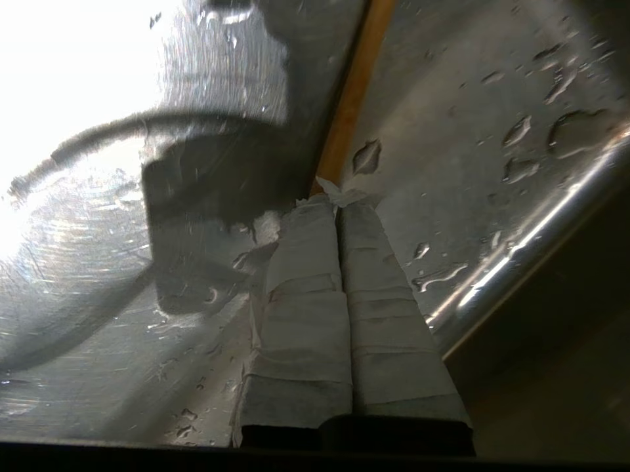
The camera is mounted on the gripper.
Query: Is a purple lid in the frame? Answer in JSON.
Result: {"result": false}
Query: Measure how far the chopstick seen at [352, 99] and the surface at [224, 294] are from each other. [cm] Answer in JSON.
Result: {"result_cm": 7.6}
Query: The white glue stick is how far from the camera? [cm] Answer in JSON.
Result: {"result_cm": null}
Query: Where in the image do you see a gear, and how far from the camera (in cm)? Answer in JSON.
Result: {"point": null, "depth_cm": null}
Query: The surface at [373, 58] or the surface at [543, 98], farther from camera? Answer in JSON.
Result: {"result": "surface at [543, 98]"}
